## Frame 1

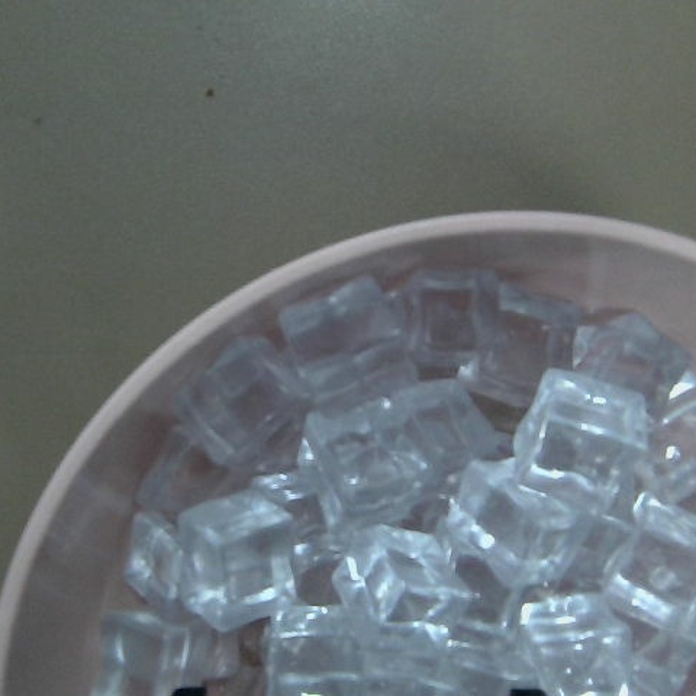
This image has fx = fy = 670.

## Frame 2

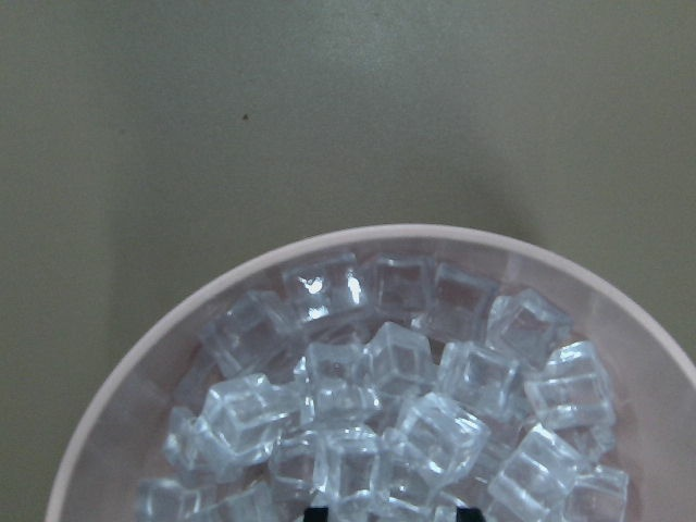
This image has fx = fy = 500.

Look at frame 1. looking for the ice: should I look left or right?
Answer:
Left.
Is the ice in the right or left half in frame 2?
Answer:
Right.
